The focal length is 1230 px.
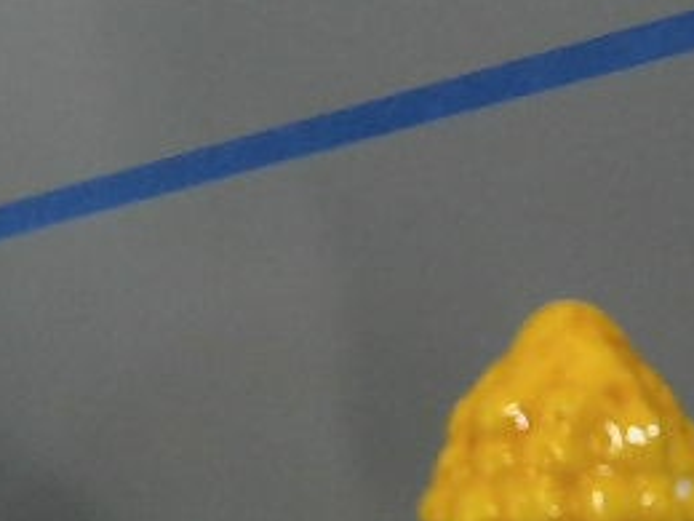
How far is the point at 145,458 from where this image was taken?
0.364 metres

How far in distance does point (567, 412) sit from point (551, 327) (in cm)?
1.4

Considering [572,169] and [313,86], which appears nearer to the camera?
[572,169]

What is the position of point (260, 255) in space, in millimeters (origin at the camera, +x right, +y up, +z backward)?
(-24, 2, -349)

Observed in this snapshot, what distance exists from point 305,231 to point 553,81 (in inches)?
3.16

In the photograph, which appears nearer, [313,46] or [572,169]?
[572,169]

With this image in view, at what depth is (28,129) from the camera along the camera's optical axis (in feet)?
1.227

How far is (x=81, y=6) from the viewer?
1.200 feet

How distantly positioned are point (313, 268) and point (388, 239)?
23 mm

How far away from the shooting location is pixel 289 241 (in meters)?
0.346

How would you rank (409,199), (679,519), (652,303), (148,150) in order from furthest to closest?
1. (148,150)
2. (409,199)
3. (652,303)
4. (679,519)

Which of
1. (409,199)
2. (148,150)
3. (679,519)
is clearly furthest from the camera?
(148,150)

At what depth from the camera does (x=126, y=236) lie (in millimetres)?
363

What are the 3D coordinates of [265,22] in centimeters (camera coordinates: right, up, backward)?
(-2.3, 6.7, -34.5)

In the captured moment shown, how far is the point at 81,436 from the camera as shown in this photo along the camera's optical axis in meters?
0.371

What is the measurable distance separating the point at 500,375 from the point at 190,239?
214 millimetres

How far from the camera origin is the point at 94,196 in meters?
0.367

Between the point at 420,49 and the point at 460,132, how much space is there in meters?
0.025

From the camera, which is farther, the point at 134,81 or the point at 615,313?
the point at 134,81

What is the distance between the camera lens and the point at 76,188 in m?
0.369

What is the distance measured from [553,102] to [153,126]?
117 mm

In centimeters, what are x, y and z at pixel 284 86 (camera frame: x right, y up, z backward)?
(-1.8, 4.8, -34.4)

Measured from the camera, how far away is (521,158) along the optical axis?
321mm
